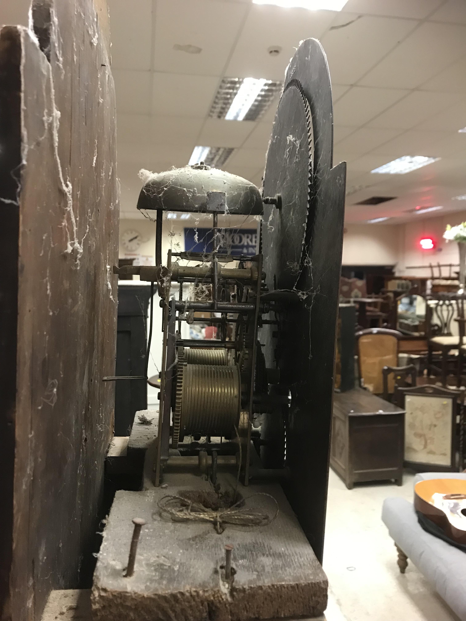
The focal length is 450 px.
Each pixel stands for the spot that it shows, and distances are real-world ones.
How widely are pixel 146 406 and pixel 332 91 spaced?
3.03 m

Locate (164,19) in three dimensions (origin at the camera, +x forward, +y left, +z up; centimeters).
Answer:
(268, 41, 174)

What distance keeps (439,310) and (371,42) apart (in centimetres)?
415

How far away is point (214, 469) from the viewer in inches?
44.7

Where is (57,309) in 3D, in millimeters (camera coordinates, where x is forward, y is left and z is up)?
(788, 308, 1)

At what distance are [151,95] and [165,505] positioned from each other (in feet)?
11.7

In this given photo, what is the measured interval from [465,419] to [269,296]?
3299mm

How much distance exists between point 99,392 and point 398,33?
9.35ft

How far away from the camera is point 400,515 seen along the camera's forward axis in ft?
8.25

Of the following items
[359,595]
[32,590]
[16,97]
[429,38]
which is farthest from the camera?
[429,38]

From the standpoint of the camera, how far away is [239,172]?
6.33m

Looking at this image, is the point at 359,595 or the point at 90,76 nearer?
the point at 90,76

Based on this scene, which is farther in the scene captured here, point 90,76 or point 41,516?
point 90,76

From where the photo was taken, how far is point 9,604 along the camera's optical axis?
62cm

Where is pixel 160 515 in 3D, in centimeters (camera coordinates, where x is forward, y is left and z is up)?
(98, 16, -45)

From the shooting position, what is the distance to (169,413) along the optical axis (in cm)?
114

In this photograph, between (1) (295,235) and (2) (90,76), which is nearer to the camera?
(2) (90,76)

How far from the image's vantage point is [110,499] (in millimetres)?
1478

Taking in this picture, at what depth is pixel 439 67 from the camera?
323cm

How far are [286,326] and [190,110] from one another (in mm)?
3412

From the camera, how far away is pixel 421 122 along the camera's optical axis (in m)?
4.36

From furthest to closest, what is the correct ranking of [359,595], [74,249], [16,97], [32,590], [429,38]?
1. [429,38]
2. [359,595]
3. [74,249]
4. [32,590]
5. [16,97]

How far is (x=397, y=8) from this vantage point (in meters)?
2.56
